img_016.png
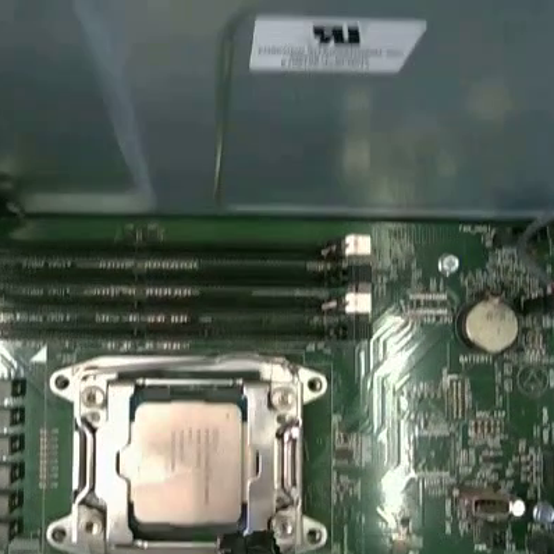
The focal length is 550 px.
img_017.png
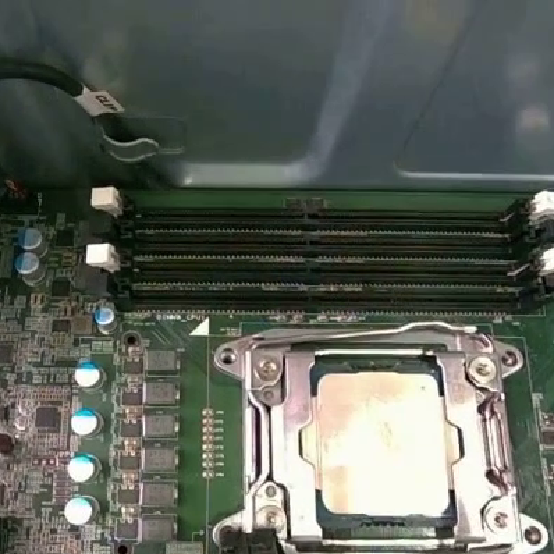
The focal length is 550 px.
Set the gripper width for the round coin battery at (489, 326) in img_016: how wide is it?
roughly 0.9 inches
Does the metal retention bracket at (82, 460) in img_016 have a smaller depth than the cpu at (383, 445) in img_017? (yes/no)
no
